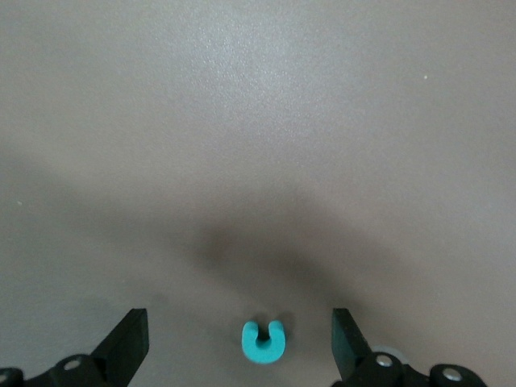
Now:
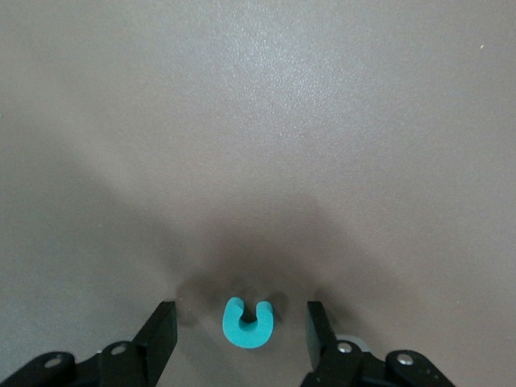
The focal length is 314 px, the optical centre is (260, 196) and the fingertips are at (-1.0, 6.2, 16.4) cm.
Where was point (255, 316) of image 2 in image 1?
[268, 335]
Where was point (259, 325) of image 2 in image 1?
[273, 341]
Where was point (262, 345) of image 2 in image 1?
[279, 357]
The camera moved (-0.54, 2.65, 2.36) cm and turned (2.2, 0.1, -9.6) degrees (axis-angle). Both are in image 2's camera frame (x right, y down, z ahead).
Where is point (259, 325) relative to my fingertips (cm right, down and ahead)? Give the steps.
Match in image 1: (273, 341)
Lens distortion: small
Corrected for the turn = (273, 341) rotated by (-2.2, -0.1, 9.6) degrees = (247, 356)
Disparity in y = 356 - 325 = 31 px
Pixels from centre = 356 - 196 = 160 px
Depth = (focal length · move down - pixels from centre · move ahead) / disparity = (314 · 2.65 - 160 · 2.36) / 31 = (832.1 - 377.6) / 31 = 454.5 / 31 = 14.7 cm
Right of the camera = (x - centre x) · depth / focal length = (259 - 260) · 14.7 / 314 = 0.0 cm
Down from the camera = (y - centre y) · depth / focal length = (325 - 196) · 14.7 / 314 = 6.0 cm
Offset = (right, down, depth) - fingertips = (0.0, 6.0, 14.7) - (-1.0, 6.2, 16.4) = (1.0, -0.2, -1.7) cm
Would the fingertips close on that exact spot? yes
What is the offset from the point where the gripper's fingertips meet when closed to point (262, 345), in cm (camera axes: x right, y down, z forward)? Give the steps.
Match in image 1: (279, 357)
Lens distortion: small
Corrected for the turn = (279, 357) rotated by (-2.2, -0.1, 9.6) degrees = (250, 373)
Disparity in y = 373 - 345 = 28 px
Pixels from centre = 373 - 196 = 177 px
Depth = (focal length · move down - pixels from centre · move ahead) / disparity = (314 · 2.65 - 177 · 2.36) / 28 = (832.1 - 417.72) / 28 = 414.38 / 28 = 14.8 cm
Right of the camera = (x - centre x) · depth / focal length = (262 - 260) · 14.8 / 314 = 0.1 cm
Down from the camera = (y - centre y) · depth / focal length = (345 - 196) · 14.8 / 314 = 7.0 cm
Offset = (right, down, depth) - fingertips = (0.1, 7.0, 14.8) - (-1.0, 6.2, 16.4) = (1.1, 0.8, -1.6) cm
Would the fingertips close on that exact spot? yes
